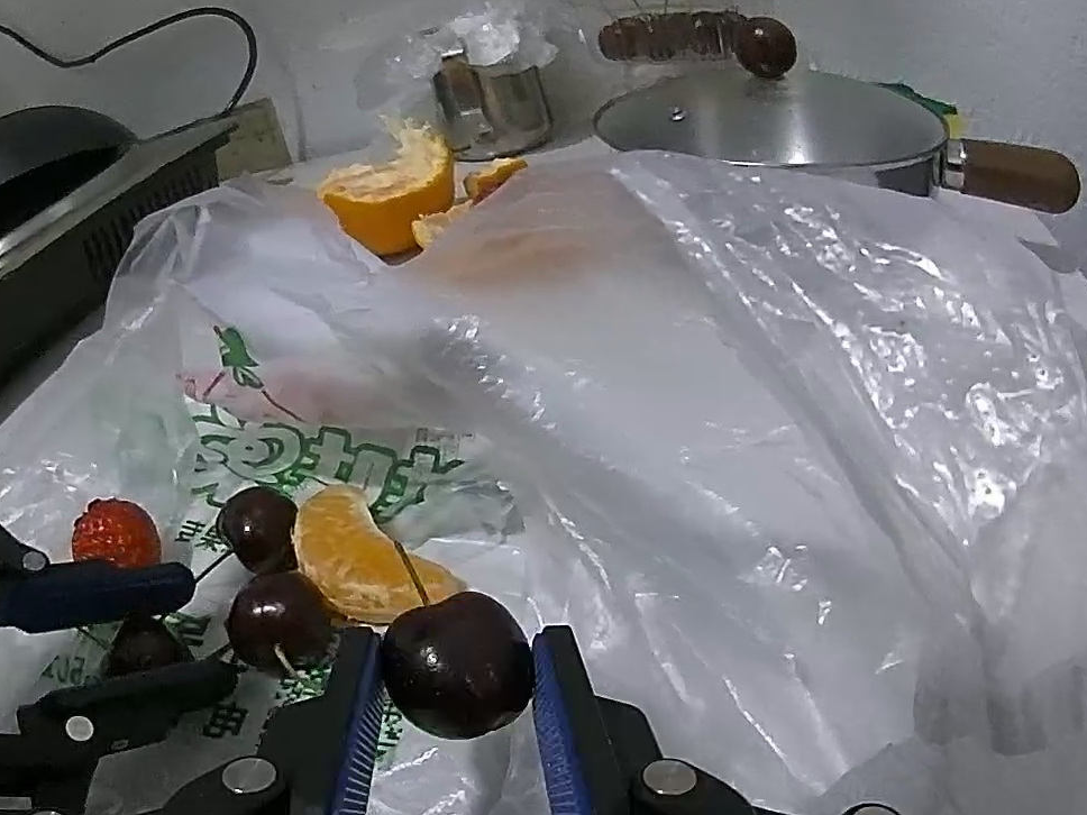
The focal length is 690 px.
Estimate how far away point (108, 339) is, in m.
0.23
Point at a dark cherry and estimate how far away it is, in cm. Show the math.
Position in the image: (455, 659)
Opposite edges: (435, 603), (481, 735)
Size in pixels = √((481 - 435)² + (735 - 603)²) = 140 px
Actual size ≈ 2.5 cm
Depth = focal length · actual size / size in pixels = 690 · 2.5 / 140 = 12.3 cm
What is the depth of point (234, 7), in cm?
54.6
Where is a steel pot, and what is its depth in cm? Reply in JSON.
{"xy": [842, 127], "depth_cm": 24.1}
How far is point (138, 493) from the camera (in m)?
0.24
